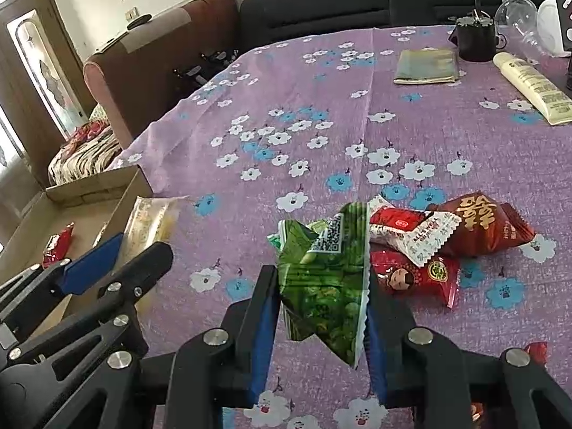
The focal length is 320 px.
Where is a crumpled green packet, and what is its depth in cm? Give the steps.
Pixel: (324, 280)
Endpoints: (278, 283), (369, 284)
Size in the image = √((369 - 278)² + (284 - 283)²) = 91 px
True size ≈ 3.0 cm
Distance = focal length × true size / size in the image = 320 × 3.0 / 91 = 10.5 cm
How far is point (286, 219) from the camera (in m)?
0.254
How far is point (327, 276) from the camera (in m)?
0.101
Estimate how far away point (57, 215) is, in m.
0.353
